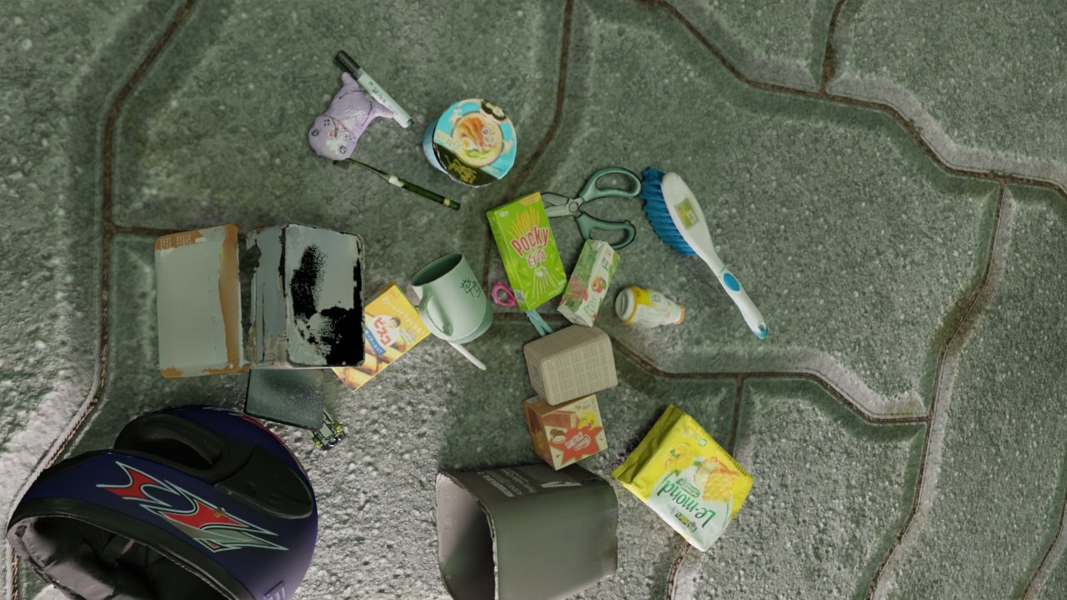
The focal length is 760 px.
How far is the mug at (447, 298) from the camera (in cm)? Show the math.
Opposite edges: (430, 263), (473, 340)
True size ≈ 12.2 cm
Size in the image = sqrt((473 - 430)^2 + (340 - 263)^2) = 88 px
Depth = focal length * true size / size in the image = 760 * 12.2 / 88 = 105.4 cm
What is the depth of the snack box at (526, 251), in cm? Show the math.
Opposite edges: (512, 201), (546, 301)
True size ≈ 15.6 cm
Size in the image = sqrt((546 - 512)^2 + (301 - 201)^2) = 106 px
Depth = focal length * true size / size in the image = 760 * 15.6 / 106 = 111.8 cm
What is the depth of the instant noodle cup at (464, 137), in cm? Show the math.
Opposite edges: (422, 142), (517, 142)
True size ≈ 12.6 cm
Size in the image = 517 - 422 = 95 px
Depth = focal length * true size / size in the image = 760 * 12.6 / 95 = 100.8 cm
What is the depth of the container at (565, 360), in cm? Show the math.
Opposite edges: (528, 376), (612, 350)
True size ≈ 13.2 cm
Size in the image = sqrt((612 - 528)^2 + (376 - 350)^2) = 88 px
Depth = focal length * true size / size in the image = 760 * 13.2 / 88 = 114.0 cm
